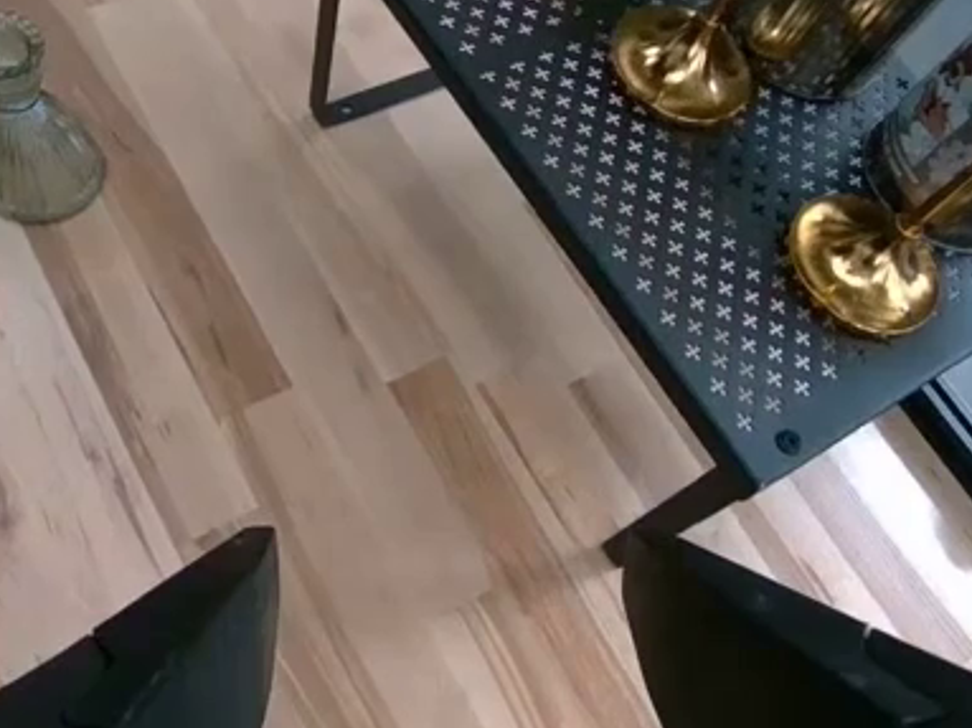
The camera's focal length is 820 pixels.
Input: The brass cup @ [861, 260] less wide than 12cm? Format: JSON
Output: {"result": true}
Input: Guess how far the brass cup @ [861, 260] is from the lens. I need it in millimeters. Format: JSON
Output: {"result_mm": 333}
